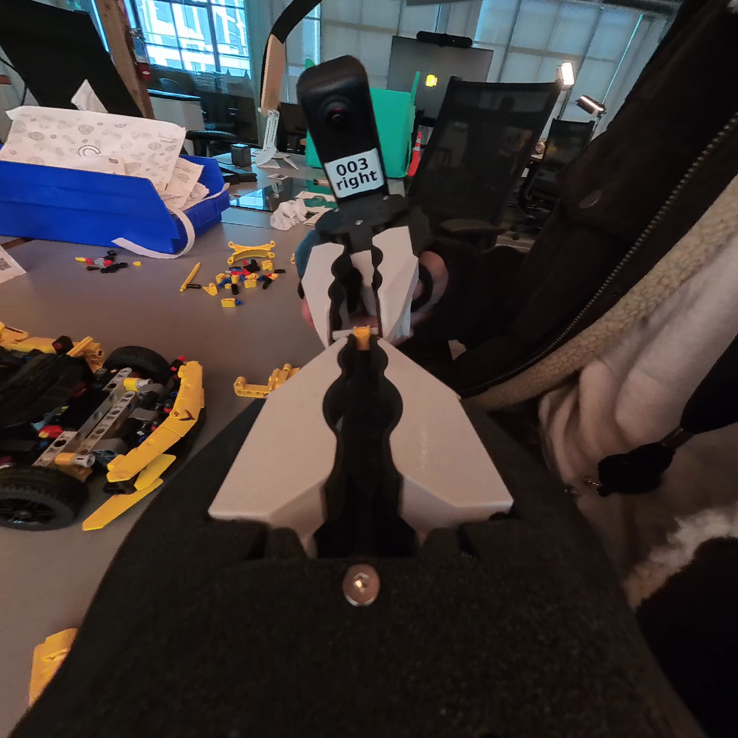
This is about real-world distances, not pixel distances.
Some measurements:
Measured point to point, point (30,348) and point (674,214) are 0.422 meters apart.
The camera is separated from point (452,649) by 0.043 meters.
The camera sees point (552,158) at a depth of 2.777 meters.
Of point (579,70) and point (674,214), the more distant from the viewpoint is point (579,70).
